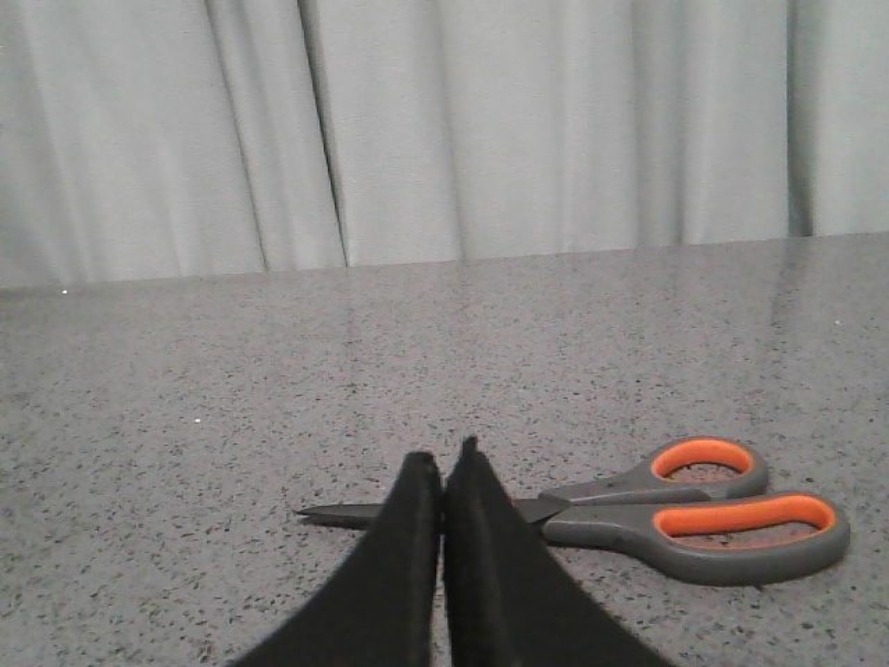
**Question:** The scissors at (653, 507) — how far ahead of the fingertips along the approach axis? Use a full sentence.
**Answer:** The axial distance from the jaws to the scissors at (653, 507) is 0.114m.

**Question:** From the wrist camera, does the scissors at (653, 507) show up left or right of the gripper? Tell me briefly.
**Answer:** Measured against the claw, the scissors at (653, 507) lies right.

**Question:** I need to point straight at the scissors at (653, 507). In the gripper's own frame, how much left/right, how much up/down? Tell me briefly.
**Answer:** It's 0.079m right and 0.087m down.

